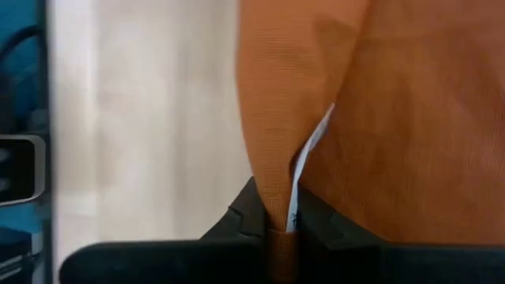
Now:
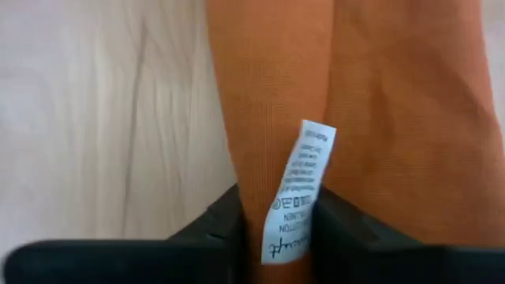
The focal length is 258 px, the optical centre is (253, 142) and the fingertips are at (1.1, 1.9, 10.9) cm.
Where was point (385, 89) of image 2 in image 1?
[414, 87]
